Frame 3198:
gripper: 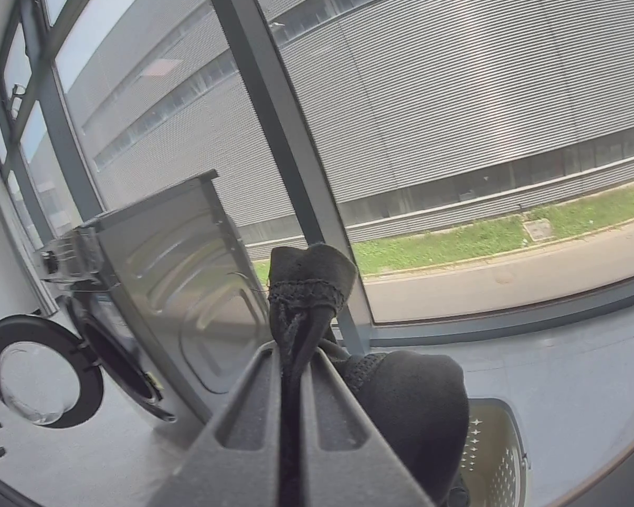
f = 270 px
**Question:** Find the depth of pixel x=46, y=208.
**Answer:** 190.2 centimeters

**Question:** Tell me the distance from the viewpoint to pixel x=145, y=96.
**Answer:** 91.9 centimeters

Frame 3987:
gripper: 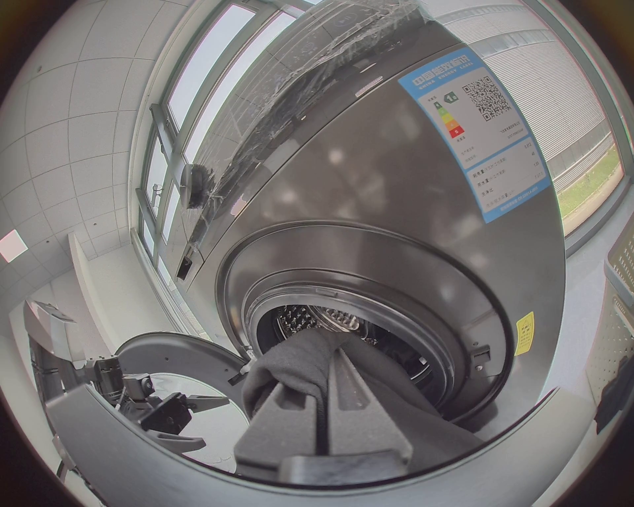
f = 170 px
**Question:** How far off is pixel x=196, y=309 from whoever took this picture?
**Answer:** 36.4 centimeters

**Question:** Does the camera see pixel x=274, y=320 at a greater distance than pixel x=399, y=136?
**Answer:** yes

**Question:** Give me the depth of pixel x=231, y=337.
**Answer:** 32.5 centimeters

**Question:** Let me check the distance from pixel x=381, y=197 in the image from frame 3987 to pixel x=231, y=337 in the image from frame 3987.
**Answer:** 38.5 centimeters

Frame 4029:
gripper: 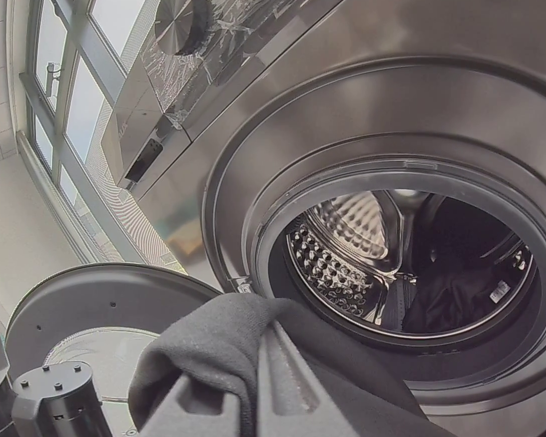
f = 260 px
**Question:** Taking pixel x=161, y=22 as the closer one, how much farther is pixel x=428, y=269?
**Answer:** 28.0 centimeters

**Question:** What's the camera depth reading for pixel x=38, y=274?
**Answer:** 258.3 centimeters

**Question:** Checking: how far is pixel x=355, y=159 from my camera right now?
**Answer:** 18.8 centimeters

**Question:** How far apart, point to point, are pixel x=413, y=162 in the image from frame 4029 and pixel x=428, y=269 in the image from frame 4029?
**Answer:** 36.4 centimeters

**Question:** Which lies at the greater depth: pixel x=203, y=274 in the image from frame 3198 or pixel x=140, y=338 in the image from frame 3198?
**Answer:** pixel x=203, y=274 in the image from frame 3198

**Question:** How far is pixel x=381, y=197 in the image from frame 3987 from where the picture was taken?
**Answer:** 10.9 centimeters

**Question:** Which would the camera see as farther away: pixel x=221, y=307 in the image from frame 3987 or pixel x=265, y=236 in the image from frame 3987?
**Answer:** pixel x=221, y=307 in the image from frame 3987

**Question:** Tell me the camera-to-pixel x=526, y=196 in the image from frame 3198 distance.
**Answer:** 68.7 centimeters

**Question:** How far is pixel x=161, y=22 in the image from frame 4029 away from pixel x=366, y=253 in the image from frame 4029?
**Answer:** 58.0 centimeters

